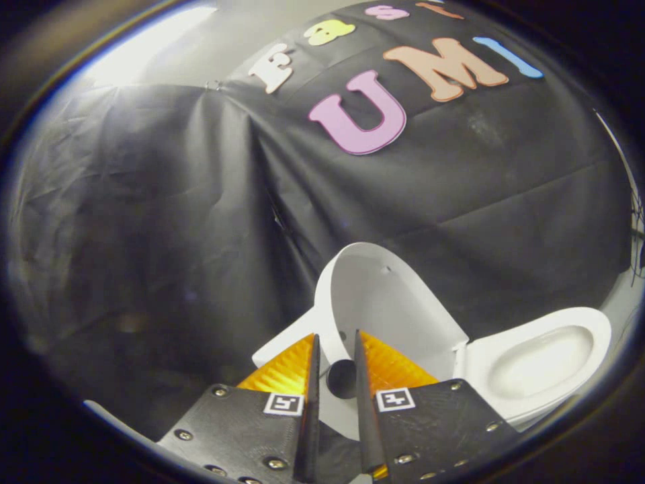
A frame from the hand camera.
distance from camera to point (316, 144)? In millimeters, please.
754 millimeters
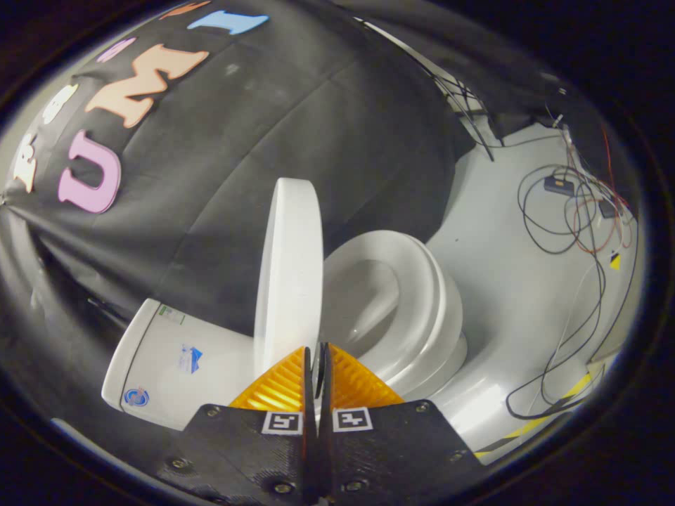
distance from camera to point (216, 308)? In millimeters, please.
785 millimeters
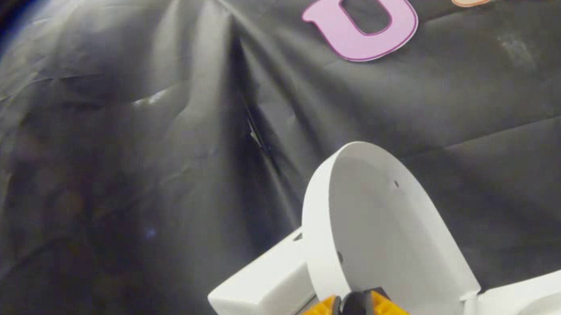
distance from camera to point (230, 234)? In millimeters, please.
544 millimeters
